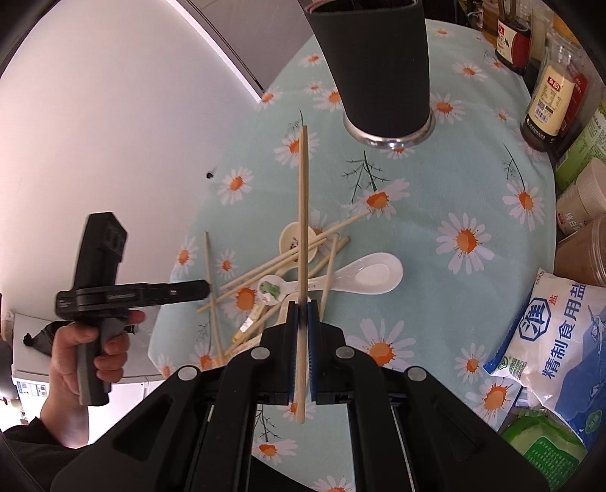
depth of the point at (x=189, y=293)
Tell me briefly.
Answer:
20.3 cm from the camera.
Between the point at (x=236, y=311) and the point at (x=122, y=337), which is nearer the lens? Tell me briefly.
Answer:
The point at (x=122, y=337) is the nearer one.
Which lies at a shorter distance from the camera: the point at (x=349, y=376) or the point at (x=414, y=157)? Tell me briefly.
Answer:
Closer: the point at (x=349, y=376)
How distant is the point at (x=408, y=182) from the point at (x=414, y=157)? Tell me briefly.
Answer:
Approximately 3.5 cm.
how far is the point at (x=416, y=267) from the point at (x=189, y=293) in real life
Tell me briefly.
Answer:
About 21.4 cm, straight-line.
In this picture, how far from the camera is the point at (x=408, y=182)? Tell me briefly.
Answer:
21.6 cm from the camera.
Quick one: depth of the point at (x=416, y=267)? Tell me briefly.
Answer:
It's about 19.4 cm away.
